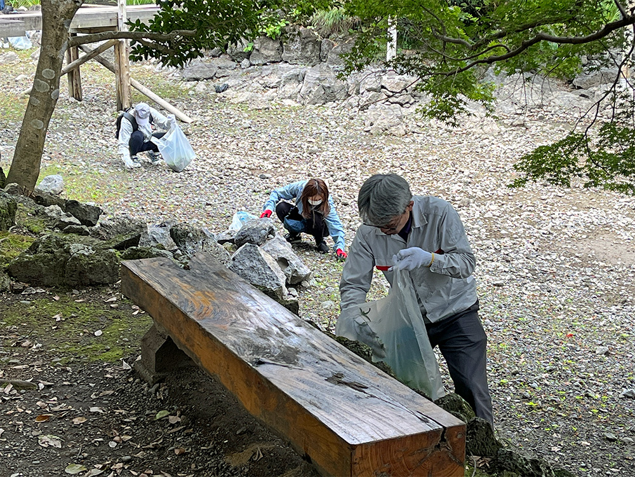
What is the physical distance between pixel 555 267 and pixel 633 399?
3.22 metres

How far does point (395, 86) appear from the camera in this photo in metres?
14.5

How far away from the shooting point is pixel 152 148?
1139cm

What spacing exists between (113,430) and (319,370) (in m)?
1.10

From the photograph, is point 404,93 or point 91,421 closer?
point 91,421

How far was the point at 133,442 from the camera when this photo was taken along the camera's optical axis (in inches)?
104

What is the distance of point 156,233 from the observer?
5.86m

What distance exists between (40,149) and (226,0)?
2504 mm

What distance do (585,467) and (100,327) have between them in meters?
3.04

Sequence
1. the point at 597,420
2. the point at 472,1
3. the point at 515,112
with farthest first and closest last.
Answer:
the point at 515,112 → the point at 472,1 → the point at 597,420

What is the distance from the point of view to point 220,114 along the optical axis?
48.8 feet

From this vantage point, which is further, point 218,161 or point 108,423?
point 218,161

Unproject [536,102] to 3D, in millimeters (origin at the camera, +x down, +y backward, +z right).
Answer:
(-2980, -14164, 4801)

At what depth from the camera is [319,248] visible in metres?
7.99

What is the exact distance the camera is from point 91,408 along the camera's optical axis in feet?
9.46

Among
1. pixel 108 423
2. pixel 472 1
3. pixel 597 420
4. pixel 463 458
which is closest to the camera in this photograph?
pixel 463 458

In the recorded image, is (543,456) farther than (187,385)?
Yes

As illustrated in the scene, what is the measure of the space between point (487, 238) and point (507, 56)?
192 inches

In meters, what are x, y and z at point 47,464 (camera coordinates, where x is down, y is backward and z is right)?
(0.85, -2.44, -1.02)

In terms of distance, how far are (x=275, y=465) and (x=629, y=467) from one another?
8.63ft

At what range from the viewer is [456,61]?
5.17 metres

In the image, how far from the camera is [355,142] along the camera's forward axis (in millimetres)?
13312

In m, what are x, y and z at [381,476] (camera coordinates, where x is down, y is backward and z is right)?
(0.62, -1.68, 0.17)
